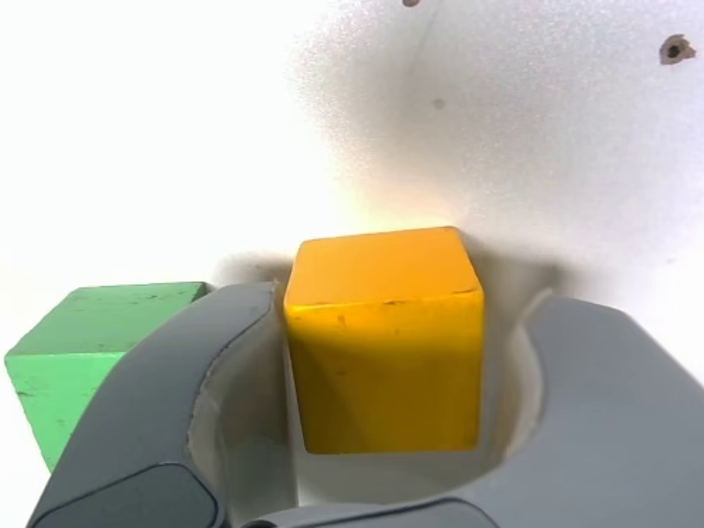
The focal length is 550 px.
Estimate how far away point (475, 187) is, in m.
0.135
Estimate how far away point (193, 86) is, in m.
0.131
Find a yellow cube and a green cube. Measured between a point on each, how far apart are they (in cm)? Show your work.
Yellow cube: pixel (386, 306), depth: about 10.8 cm
Green cube: pixel (64, 358), depth: about 12.6 cm
Gap across the image: about 7.1 cm
Depth gap = 12.6 - 10.8 = 1.8 cm
Straight-line distance = sqrt(gap across the image^2 + depth gap^2) = sqrt(7.1^2 + 1.8^2) = 7.3 cm
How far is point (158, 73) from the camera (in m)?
0.130
